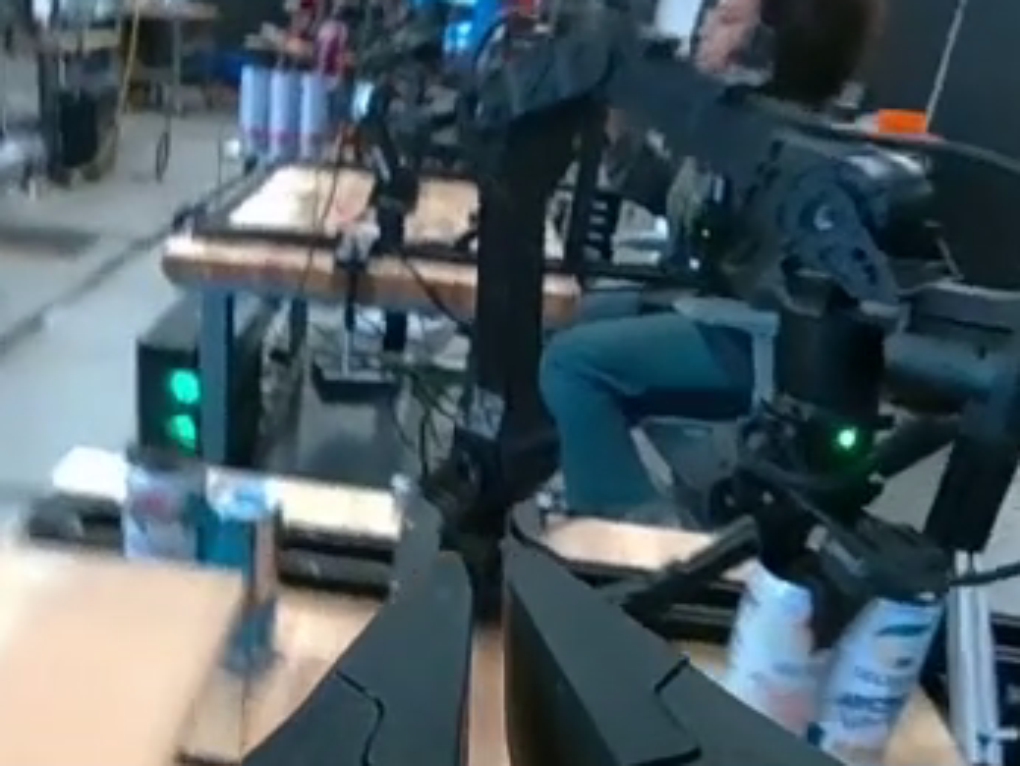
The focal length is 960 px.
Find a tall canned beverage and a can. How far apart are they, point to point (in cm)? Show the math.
Tall canned beverage: pixel (163, 499), depth ~ 63.6 cm
Can: pixel (877, 661), depth ~ 58.7 cm
Difference in the image plane ~ 46.1 cm
Depth difference = 63.6 - 58.7 = 4.9 cm
Distance = sqrt(difference in the image plane**2 + depth difference**2) = sqrt(46.1**2 + 4.9**2) = 46.4 cm
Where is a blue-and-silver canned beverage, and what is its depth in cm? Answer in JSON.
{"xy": [243, 534], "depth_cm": 64.0}
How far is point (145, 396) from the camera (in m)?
2.387
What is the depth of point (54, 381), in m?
3.197
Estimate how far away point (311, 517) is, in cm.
90.1
